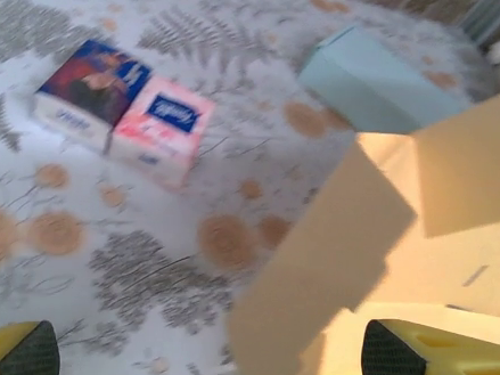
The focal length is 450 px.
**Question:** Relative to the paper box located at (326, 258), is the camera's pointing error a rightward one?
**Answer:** No.

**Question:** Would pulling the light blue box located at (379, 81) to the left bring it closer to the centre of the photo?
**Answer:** Yes.

